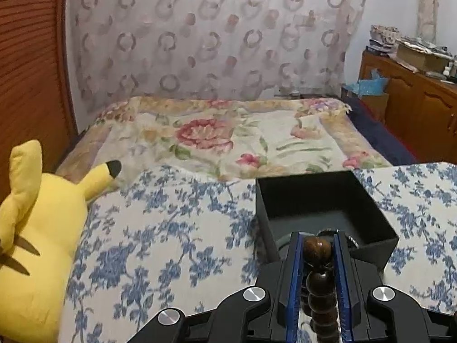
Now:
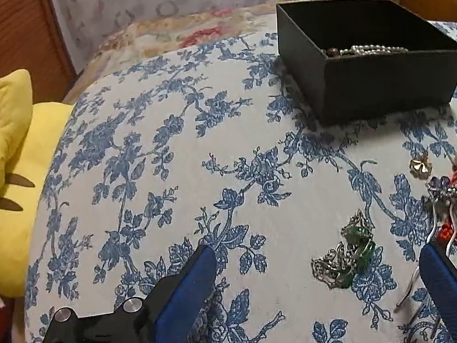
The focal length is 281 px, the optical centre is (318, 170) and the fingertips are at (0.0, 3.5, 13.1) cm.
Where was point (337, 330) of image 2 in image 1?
out of view
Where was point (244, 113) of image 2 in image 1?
[225, 272]
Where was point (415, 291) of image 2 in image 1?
out of view
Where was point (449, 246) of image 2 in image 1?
out of view
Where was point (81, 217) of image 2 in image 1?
[104, 324]
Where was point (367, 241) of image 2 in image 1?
out of view
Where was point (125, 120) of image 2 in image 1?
[134, 252]
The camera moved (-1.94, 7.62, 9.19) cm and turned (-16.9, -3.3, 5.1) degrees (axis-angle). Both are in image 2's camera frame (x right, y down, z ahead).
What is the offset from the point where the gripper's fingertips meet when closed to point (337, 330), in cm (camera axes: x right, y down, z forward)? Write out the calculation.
Match in image 1: out of view, so can't triangulate
Depth ≈ 11.6 cm
Right of the camera ≈ 0.9 cm
Down from the camera ≈ 7.5 cm
Offset = (right, down, depth) - fingertips = (0.9, 7.5, 11.6) - (0.0, 3.5, 13.1) = (0.9, 4.0, -1.5) cm
Would closing now pinch that exact spot? no
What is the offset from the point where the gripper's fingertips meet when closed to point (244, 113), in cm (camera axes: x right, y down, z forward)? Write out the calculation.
Match in image 1: (225, 272)
Lens distortion: too large to triangulate
Depth ≈ 21.2 cm
Right of the camera ≈ -5.8 cm
Down from the camera ≈ -4.4 cm
Offset = (right, down, depth) - fingertips = (-5.8, -4.4, 21.2) - (0.0, 3.5, 13.1) = (-5.8, -7.9, 8.1) cm
Would closing now pinch that exact spot? no
